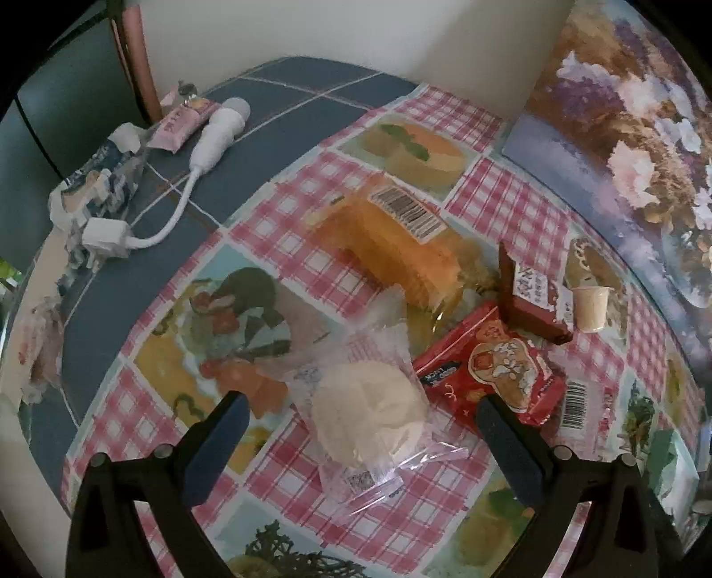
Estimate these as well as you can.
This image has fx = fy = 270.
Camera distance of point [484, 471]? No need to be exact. 14 centimetres
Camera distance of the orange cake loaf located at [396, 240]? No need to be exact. 15 centimetres
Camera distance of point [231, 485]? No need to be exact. 13 centimetres
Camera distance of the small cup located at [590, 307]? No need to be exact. 17 centimetres
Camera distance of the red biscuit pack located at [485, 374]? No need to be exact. 14 centimetres
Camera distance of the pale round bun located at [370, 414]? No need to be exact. 12 centimetres
